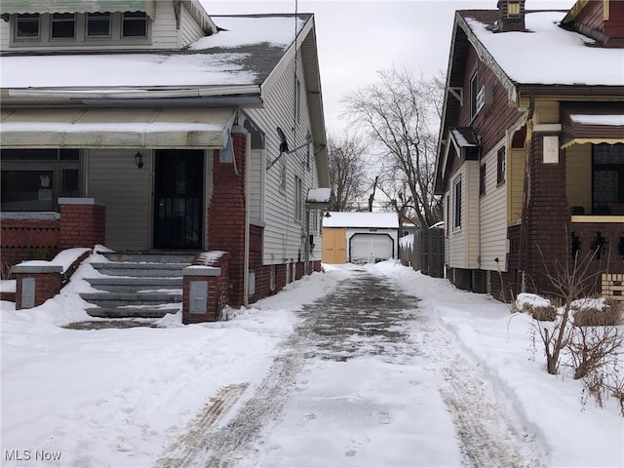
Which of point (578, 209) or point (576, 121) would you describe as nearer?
point (576, 121)

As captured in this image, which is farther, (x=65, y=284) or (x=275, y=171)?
(x=275, y=171)

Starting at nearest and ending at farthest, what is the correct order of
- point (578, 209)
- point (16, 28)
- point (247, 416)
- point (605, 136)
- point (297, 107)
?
point (247, 416)
point (605, 136)
point (578, 209)
point (16, 28)
point (297, 107)

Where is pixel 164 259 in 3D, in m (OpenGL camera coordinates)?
(-2.67, -0.47, -9.71)

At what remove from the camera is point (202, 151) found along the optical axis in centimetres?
1124

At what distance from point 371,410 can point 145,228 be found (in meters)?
8.11

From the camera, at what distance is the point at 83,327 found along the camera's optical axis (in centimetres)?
777

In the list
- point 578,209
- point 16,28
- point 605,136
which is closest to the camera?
point 605,136

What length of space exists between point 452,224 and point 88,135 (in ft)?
37.7

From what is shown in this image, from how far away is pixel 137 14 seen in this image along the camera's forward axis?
40.5 feet

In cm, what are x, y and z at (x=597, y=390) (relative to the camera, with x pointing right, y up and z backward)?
(226, -124, -425)

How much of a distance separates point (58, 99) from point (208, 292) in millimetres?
4521

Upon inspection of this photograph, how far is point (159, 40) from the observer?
40.3 feet

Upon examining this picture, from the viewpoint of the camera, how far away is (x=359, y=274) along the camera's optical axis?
1016 inches

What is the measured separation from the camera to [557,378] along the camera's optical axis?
4844 millimetres

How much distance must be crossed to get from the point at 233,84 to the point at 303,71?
941 centimetres

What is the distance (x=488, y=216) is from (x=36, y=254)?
31.9 feet

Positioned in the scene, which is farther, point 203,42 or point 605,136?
point 203,42

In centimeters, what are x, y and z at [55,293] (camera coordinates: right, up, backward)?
(-408, -95, -854)

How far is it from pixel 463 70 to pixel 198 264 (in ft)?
36.0

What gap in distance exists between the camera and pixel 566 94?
891cm

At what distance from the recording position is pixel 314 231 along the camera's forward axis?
74.8 ft

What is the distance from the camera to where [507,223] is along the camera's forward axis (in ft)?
35.6
